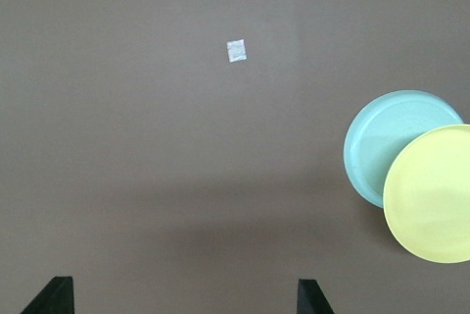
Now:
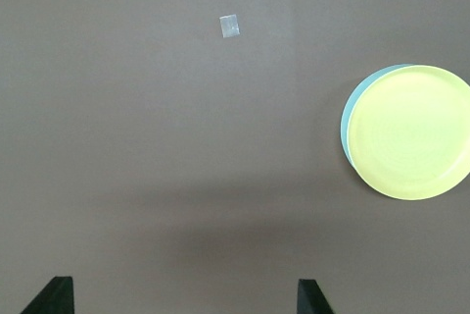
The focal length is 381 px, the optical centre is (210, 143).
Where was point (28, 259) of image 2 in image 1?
[35, 275]
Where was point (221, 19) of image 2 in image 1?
[228, 44]
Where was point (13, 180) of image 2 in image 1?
[22, 197]
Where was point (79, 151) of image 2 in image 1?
[88, 170]
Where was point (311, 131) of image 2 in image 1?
[315, 154]
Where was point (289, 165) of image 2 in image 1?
[293, 186]
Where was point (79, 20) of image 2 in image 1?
[90, 42]
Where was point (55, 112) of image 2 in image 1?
[64, 131]
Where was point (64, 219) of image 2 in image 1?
[71, 236]
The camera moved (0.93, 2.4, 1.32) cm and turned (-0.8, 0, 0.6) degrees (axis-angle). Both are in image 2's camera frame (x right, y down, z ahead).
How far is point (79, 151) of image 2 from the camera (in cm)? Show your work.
Match in image 1: (88, 170)
Lens distortion: small
Without the rotation = (88, 170) rotated by (0.8, 0, -0.6) degrees = (88, 166)
Shift in y = 166 - 151 = 15 px
Pixels from centre = 166 - 143 = 23 px
Depth = (focal length * move down - pixels from centre * move ahead) / shift = (381 * 2.4 - 23 * 1.32) / 15 = (914.4 - 30.36) / 15 = 884.04 / 15 = 58.9 cm
